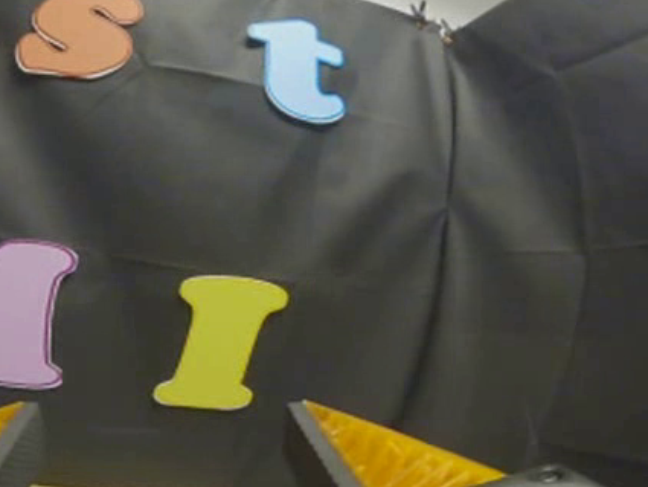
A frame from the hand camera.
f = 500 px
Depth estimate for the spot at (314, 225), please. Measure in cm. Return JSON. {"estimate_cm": 78.5}
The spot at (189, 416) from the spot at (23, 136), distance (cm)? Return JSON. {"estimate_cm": 56.4}
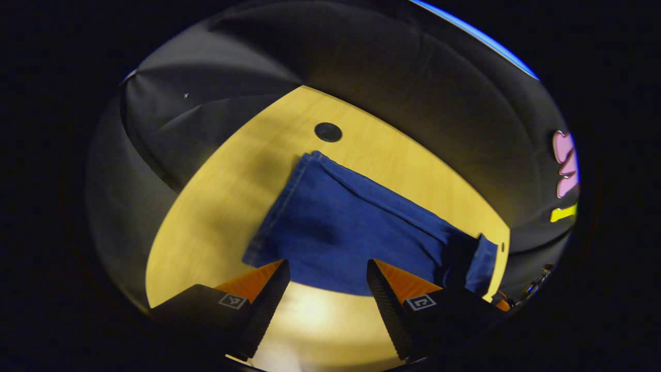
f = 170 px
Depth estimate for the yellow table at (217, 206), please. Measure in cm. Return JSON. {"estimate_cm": 19.8}
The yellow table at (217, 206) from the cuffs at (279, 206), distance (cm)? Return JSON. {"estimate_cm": 9.6}
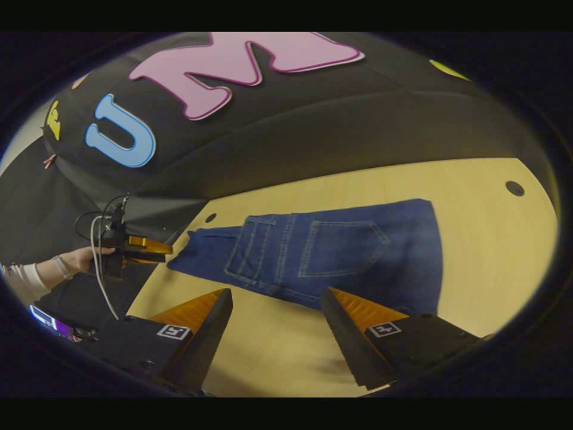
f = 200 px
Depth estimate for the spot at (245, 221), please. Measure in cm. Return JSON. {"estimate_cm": 34.9}
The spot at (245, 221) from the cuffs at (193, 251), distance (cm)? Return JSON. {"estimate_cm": 26.3}
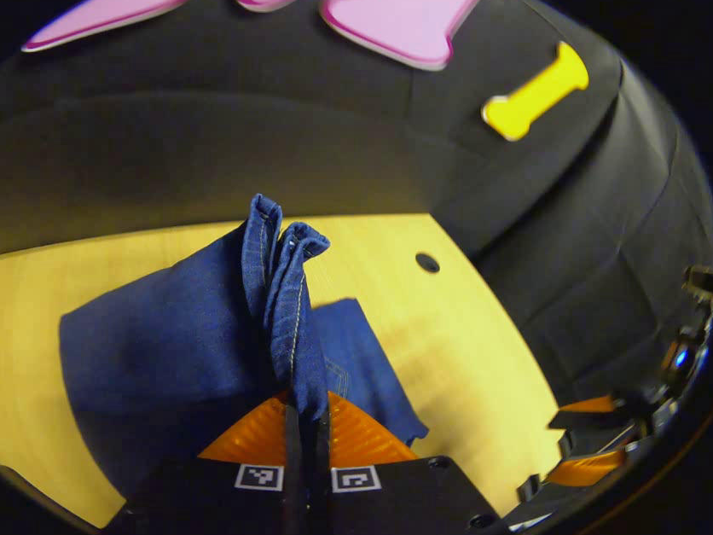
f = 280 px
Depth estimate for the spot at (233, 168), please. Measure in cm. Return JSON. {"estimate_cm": 24.7}
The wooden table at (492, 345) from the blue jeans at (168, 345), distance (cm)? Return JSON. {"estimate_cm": 48.8}
